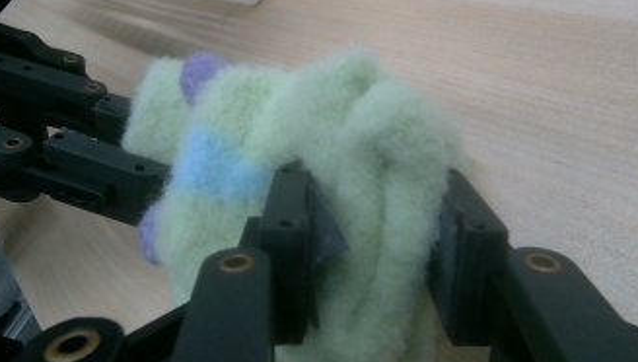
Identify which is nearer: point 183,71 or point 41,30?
point 183,71

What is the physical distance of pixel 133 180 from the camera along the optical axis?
110mm

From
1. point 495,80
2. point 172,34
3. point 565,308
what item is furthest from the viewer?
point 172,34

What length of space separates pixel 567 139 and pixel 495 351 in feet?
0.219

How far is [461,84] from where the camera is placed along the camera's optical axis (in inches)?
5.22

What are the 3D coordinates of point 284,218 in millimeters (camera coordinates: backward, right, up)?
(-72, -6, -6)

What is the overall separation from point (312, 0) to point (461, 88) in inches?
3.57

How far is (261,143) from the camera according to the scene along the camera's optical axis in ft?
0.307

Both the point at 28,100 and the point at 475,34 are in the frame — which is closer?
the point at 475,34

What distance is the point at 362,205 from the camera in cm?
8.4

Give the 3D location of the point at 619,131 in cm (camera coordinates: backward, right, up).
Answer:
(-10.5, 7.6, 1.3)

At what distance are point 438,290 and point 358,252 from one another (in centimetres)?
1.7

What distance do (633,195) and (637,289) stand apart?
0.072 ft

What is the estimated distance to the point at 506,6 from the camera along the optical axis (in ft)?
0.450

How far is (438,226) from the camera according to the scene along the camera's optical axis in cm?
8.2

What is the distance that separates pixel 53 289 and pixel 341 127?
0.168 meters

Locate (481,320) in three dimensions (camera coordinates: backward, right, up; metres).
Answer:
(-0.074, 0.028, -0.024)

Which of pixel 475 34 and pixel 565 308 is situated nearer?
pixel 565 308

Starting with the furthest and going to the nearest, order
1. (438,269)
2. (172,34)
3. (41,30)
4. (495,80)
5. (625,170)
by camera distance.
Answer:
(41,30) → (172,34) → (495,80) → (625,170) → (438,269)

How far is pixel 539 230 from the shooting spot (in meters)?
0.104

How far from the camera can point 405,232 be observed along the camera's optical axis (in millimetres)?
82

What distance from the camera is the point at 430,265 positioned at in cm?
8.4

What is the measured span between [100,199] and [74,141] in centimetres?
2.1
